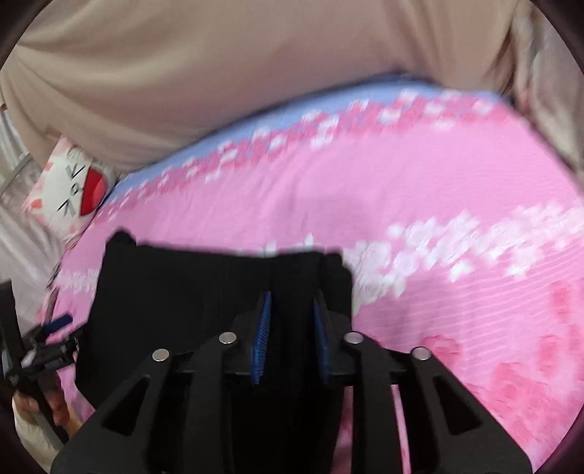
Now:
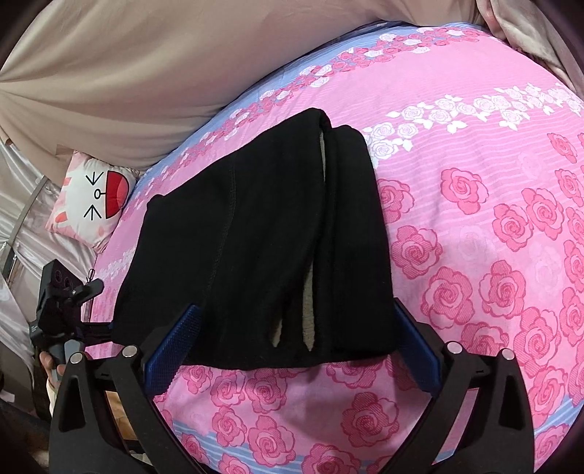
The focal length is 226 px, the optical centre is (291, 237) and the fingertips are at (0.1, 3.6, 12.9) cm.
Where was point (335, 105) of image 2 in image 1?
[332, 183]
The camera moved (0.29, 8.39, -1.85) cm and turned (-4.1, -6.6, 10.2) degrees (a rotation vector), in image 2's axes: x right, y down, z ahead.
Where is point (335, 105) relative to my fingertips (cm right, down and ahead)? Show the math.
Same point in image 1: (332, 183)
Lens distortion: too large to triangulate
Depth by eye ~ 24.2 cm
Right of the camera ~ 5.5 cm
Down from the camera ~ -16.4 cm
From the fingertips = (right, down, depth) - fingertips = (5.5, -16.4, 24.2) - (0.1, 3.6, 12.9) = (5.4, -20.0, 11.3) cm
Between the fingers? no
